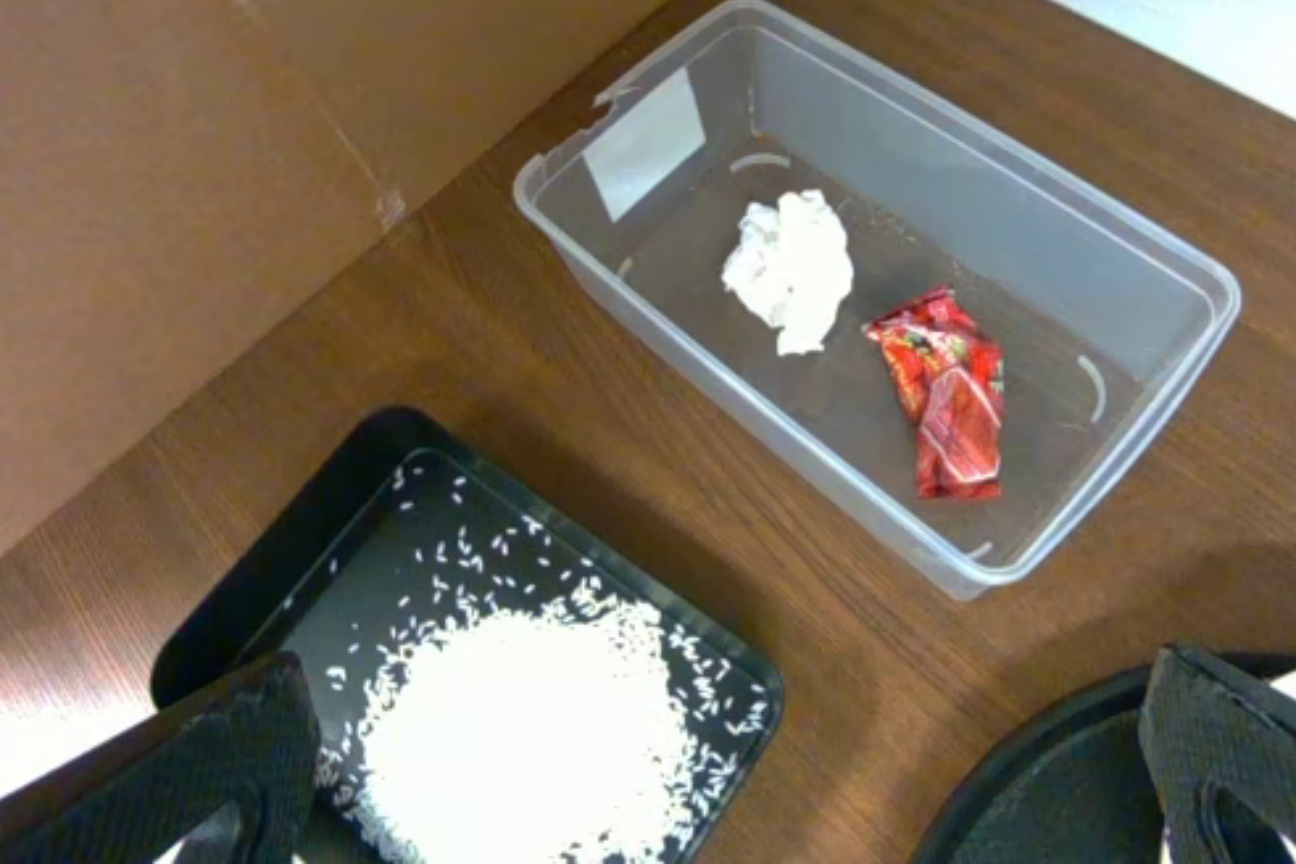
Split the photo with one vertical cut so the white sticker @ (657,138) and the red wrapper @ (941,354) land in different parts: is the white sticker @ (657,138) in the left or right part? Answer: left
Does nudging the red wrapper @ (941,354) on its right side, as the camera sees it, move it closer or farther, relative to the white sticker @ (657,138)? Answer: closer
